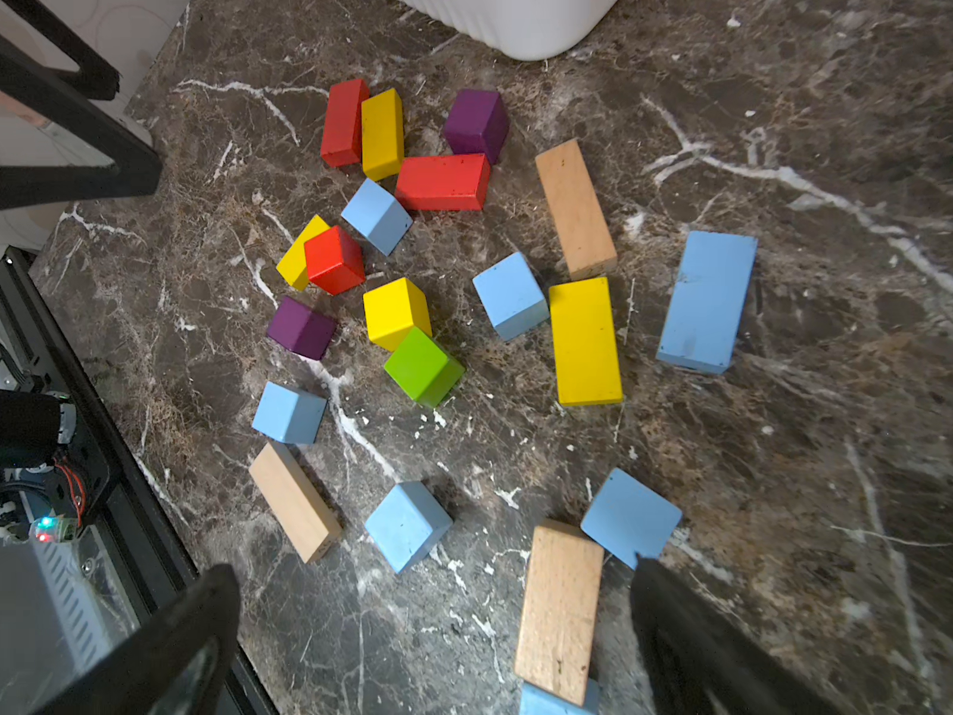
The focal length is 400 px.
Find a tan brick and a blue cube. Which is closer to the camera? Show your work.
Tan brick: pixel (558, 612), depth ≈ 17.2 cm
Blue cube: pixel (407, 527), depth ≈ 20.6 cm
Compare the depths: 17.2 < 20.6
Closer: tan brick
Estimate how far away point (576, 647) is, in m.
0.167
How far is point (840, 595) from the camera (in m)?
0.162
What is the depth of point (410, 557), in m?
0.203
